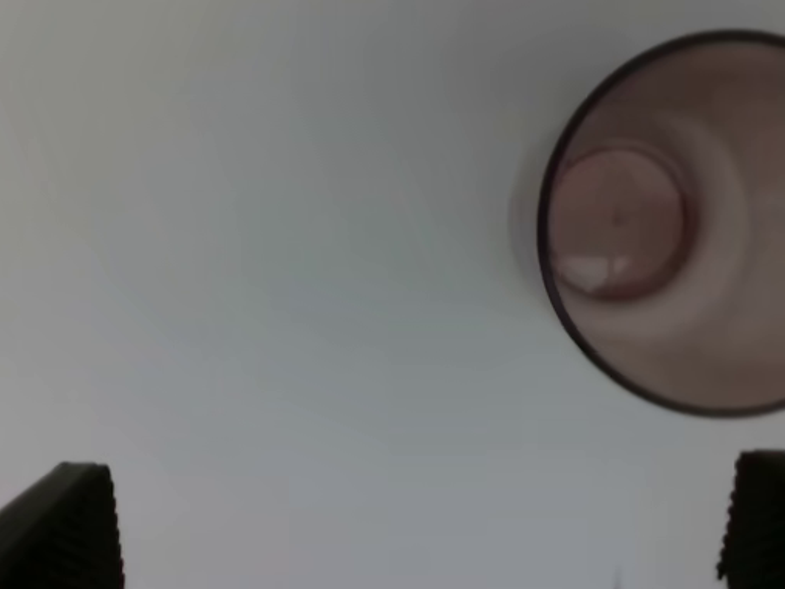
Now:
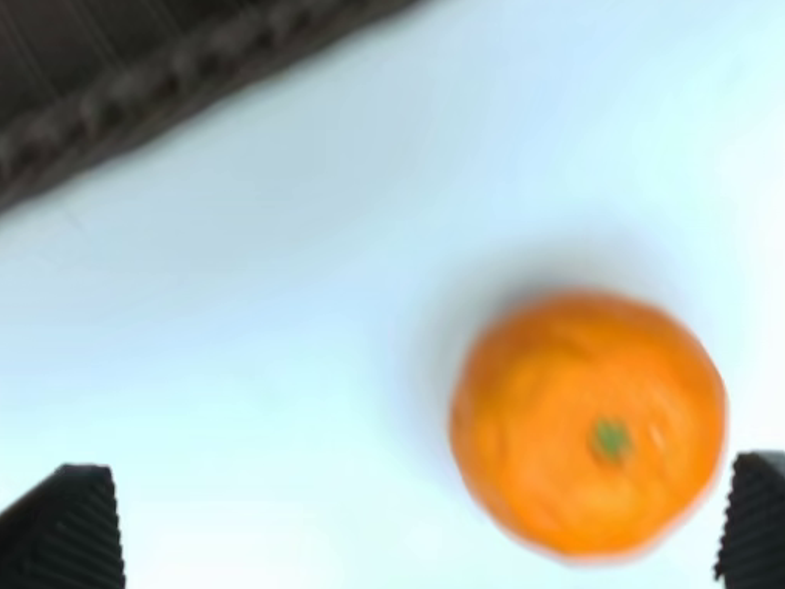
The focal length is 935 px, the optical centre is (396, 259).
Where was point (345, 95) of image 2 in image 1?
out of view
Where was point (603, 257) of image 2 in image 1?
out of view
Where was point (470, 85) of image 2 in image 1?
out of view
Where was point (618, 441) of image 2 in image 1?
out of view
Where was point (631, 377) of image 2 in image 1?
out of view
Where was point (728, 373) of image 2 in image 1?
out of view
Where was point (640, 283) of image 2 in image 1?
out of view
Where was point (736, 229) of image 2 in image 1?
out of view
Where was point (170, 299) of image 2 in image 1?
out of view
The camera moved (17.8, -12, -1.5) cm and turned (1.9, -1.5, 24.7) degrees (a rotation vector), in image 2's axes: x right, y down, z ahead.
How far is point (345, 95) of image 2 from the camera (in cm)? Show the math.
Same point in image 1: out of view, so can't triangulate
Estimated depth ≈ 27.6 cm
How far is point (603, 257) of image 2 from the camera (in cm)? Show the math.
Same point in image 1: out of view, so can't triangulate
Estimated depth ≈ 27.6 cm
